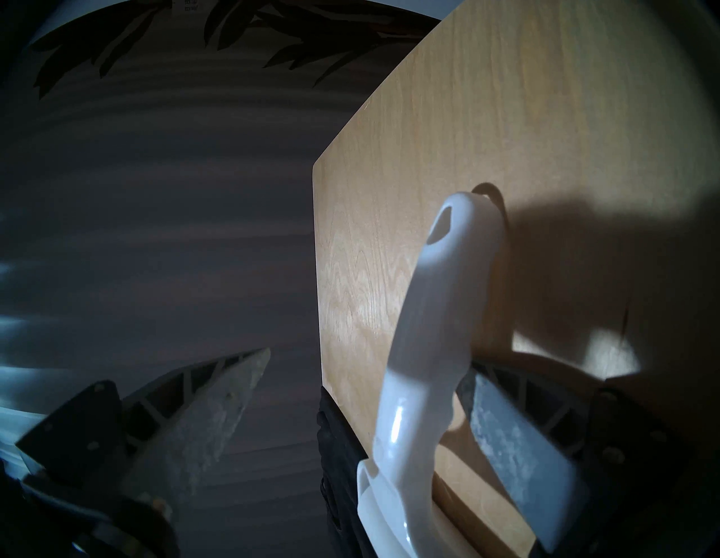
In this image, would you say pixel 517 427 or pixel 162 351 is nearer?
pixel 517 427

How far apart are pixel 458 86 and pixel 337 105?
3.249 feet

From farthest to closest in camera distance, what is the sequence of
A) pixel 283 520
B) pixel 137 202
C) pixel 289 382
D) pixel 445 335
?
pixel 283 520, pixel 289 382, pixel 137 202, pixel 445 335

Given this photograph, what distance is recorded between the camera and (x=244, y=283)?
1002 mm

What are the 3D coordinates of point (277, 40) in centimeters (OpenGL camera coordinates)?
(-27.3, 81.7, -82.5)

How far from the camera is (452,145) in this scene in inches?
4.44

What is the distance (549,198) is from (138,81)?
1178mm

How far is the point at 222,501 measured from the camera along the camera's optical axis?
111.5 cm

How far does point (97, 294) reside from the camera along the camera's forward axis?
2.725 ft

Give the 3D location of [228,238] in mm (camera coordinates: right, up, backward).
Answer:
(-448, 132, -938)

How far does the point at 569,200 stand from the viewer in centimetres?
6.8

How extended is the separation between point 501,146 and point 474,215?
0.090 ft

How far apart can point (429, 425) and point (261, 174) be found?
987 mm

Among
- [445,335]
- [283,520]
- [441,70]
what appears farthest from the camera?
[283,520]

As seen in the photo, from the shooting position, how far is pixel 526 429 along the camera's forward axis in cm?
6.1

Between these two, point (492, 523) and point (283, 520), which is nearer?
point (492, 523)

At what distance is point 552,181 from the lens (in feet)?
0.238

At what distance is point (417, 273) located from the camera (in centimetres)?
9.6

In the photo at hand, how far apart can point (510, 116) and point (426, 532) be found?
0.150m

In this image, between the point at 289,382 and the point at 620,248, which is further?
the point at 289,382

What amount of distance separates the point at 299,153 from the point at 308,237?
0.302m

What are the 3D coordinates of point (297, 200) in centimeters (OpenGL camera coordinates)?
(-21.2, 27.4, -98.2)

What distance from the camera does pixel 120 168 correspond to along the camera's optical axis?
765 millimetres
